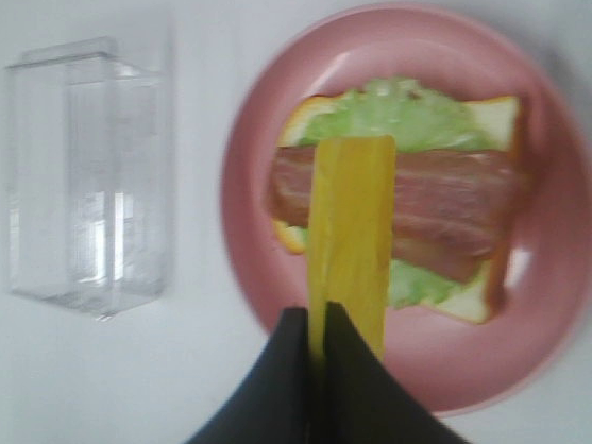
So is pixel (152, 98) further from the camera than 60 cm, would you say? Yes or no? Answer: No.
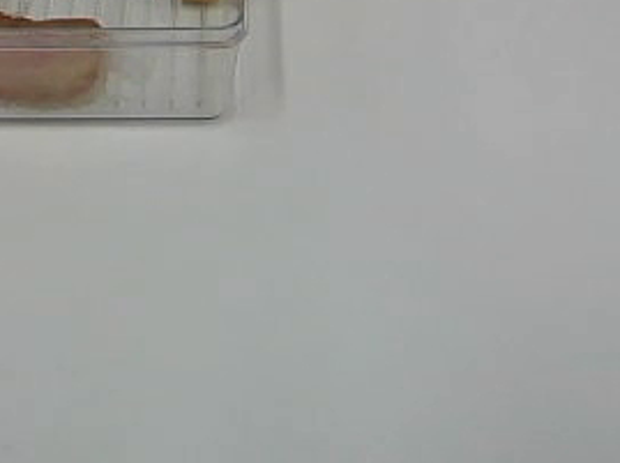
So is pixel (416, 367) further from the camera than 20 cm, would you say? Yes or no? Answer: Yes.
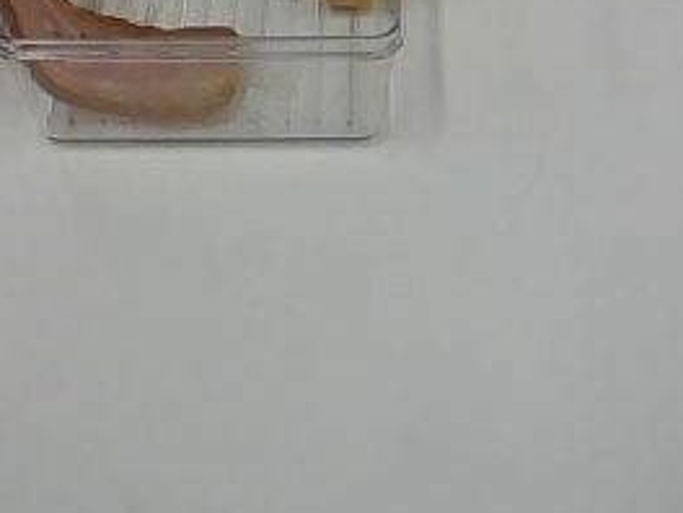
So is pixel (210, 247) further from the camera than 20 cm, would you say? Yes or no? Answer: Yes.
